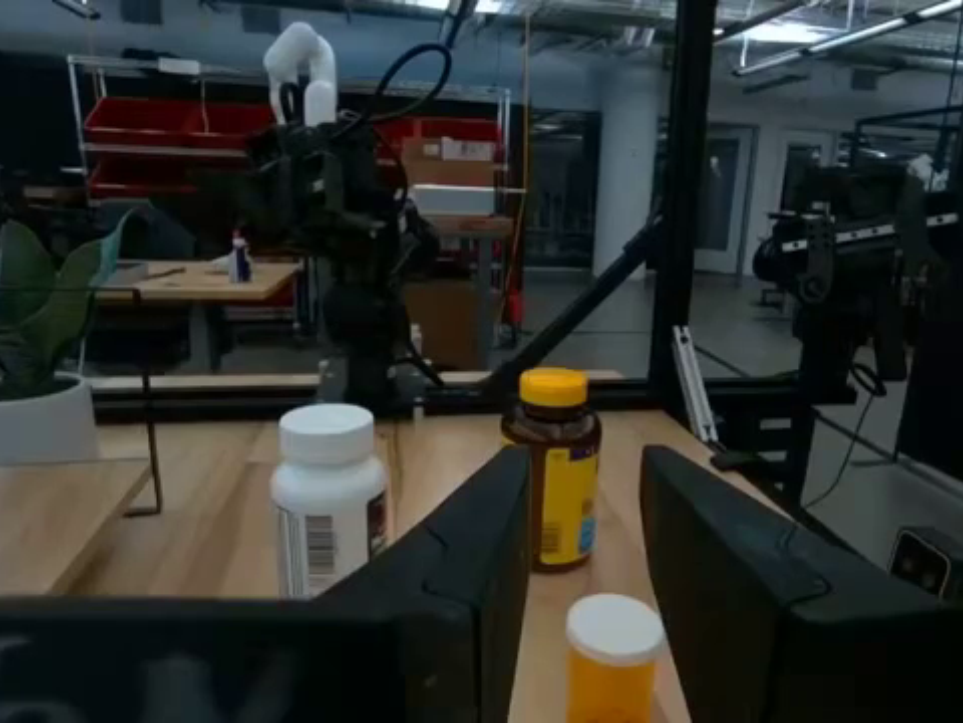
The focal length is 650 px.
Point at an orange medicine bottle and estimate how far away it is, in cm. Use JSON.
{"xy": [554, 424], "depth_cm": 44.0}
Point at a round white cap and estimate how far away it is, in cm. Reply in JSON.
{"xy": [616, 625], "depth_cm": 29.2}
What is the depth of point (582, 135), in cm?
484.8
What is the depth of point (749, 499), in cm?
8.3
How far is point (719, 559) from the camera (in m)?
0.073
